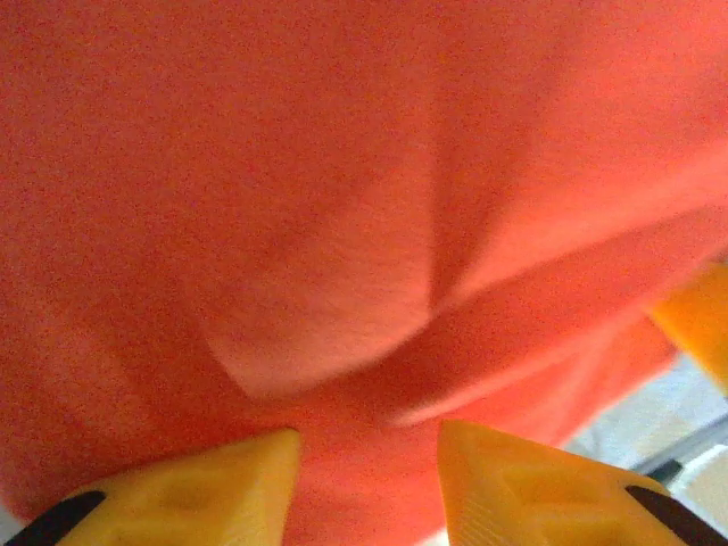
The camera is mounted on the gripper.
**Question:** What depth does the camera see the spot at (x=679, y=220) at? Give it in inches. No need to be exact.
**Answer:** 4 inches

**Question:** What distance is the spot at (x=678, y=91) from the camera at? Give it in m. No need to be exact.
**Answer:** 0.08 metres

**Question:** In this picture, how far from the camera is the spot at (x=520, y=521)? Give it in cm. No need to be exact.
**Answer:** 6 centimetres

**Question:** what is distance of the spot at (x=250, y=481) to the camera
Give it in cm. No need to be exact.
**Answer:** 7 centimetres

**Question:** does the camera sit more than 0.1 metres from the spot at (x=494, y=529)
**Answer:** nope

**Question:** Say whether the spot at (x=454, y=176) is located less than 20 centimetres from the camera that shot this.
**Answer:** yep

